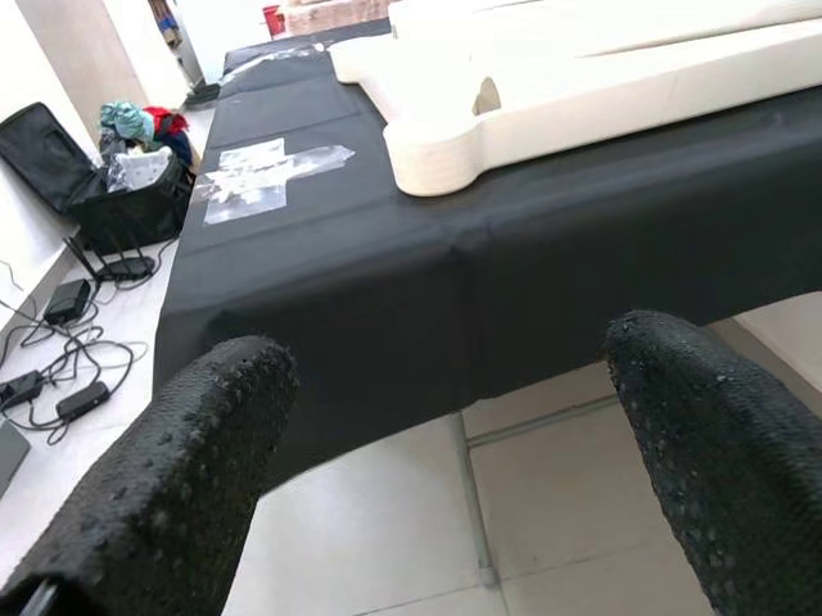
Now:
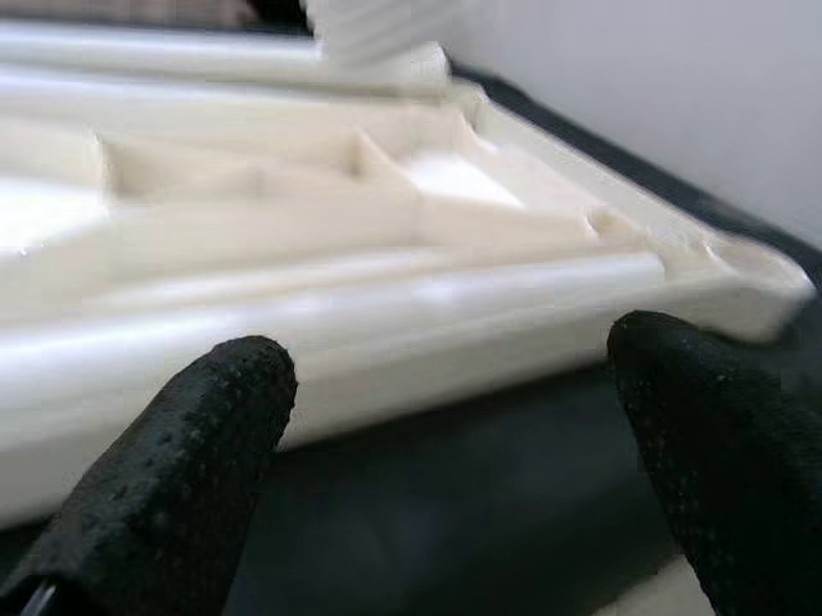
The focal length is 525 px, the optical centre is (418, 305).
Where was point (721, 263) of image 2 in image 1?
out of view
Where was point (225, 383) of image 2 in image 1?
on the gripper
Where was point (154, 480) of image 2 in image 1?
on the gripper
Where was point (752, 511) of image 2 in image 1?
on the gripper
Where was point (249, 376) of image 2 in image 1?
on the gripper
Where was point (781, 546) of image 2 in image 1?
on the gripper
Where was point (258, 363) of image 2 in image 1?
on the gripper
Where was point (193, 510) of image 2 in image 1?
on the gripper
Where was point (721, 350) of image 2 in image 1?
on the gripper
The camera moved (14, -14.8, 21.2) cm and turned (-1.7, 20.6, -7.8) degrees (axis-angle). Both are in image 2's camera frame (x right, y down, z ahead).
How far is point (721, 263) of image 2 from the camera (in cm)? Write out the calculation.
In image 1: out of view, so can't triangulate
Depth by eye: about 25.6 cm
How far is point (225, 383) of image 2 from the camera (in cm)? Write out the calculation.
In image 1: it moves with the camera, so can't triangulate
Depth by eye: about 7.7 cm
